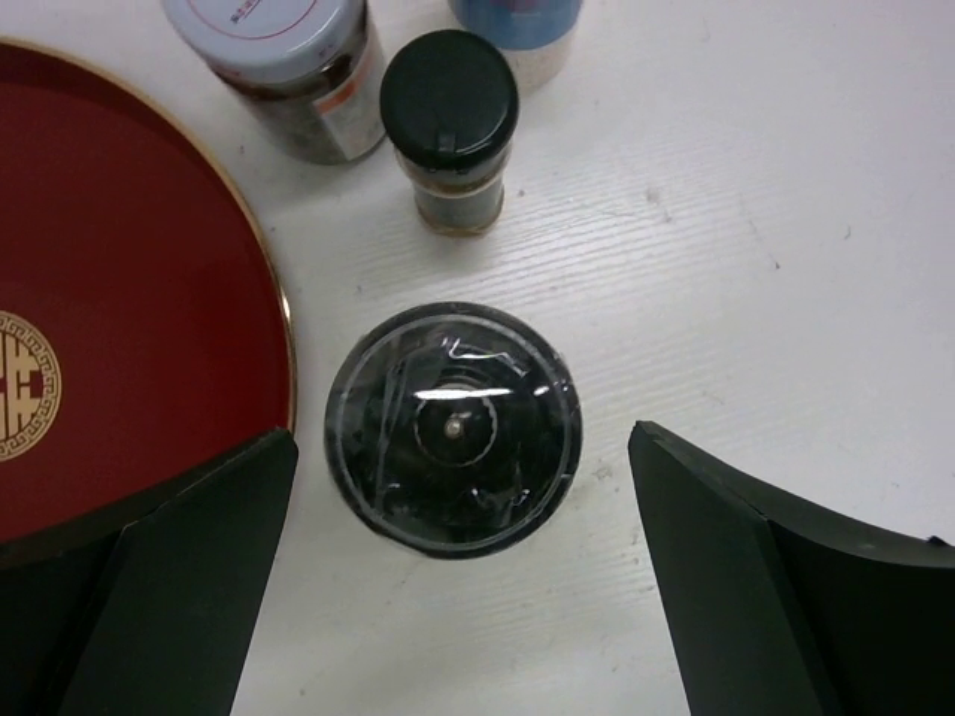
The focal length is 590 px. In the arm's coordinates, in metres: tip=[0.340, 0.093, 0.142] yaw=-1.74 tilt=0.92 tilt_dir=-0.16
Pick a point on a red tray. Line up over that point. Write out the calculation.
Red tray: pixel (146, 358)
Spot straight below the gripper: (460, 439)
Error right in the picture ≈ -0.150 m
Error up in the picture ≈ 0.030 m
Picture right, in the arm's axes = (cos(yaw), sin(yaw)) = (cos(-1.74), sin(-1.74)) = (-0.168, -0.986)
Picture up, in the arm's axes = (-sin(yaw), cos(yaw)) = (0.986, -0.168)
Move = error right * picture right + error up * picture up = -0.150 * (-0.168, -0.986) + 0.030 * (0.986, -0.168) = (0.055, 0.143) m
New position = tip + move = (0.340, 0.093) + (0.055, 0.143) = (0.395, 0.236) m
Length of the move = sqrt(0.055^2 + 0.143^2) = 0.153 m
Lined up already (within 0.02 m)? 0.153 >= 0.02, so no
